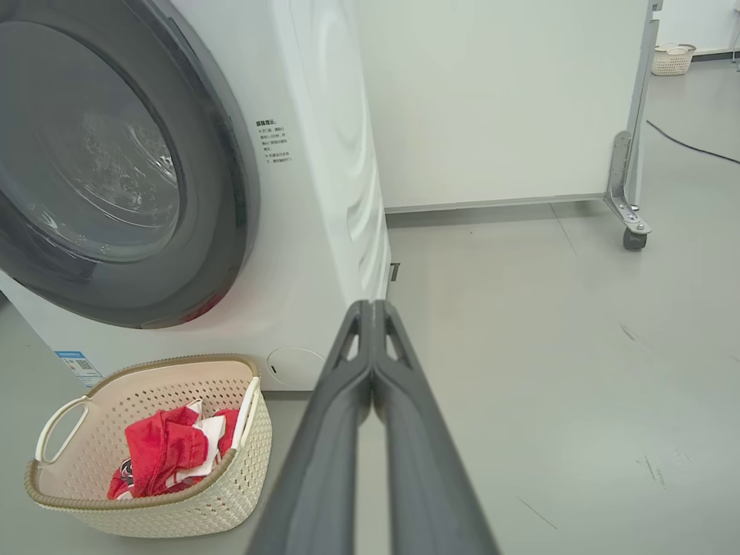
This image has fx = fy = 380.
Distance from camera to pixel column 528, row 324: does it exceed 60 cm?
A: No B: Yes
B

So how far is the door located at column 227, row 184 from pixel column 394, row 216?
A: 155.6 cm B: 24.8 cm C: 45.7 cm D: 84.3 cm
D

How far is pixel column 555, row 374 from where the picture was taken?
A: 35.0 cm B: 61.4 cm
B

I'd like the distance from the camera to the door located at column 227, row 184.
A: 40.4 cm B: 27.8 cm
A

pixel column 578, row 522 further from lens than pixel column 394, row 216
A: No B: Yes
A

